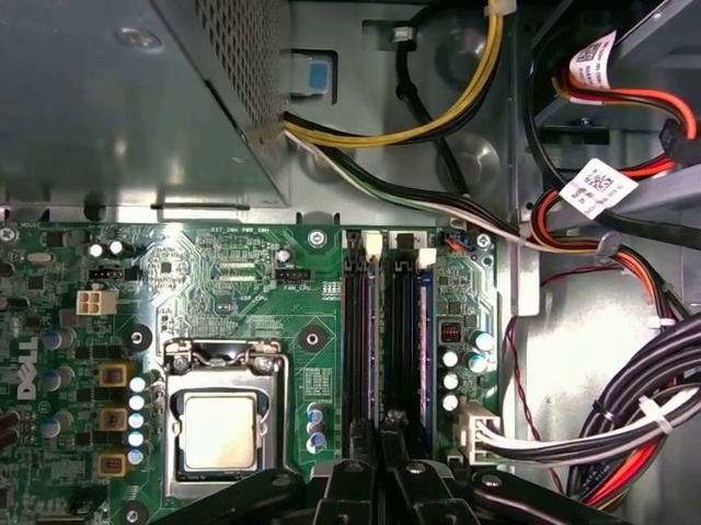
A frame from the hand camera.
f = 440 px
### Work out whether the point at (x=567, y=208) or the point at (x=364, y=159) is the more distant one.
The point at (x=364, y=159).

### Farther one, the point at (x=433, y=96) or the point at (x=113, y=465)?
The point at (x=433, y=96).

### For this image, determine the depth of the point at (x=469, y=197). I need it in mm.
193 millimetres.

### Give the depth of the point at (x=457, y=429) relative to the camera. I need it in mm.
172 millimetres.

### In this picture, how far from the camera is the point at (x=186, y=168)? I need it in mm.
133 millimetres.

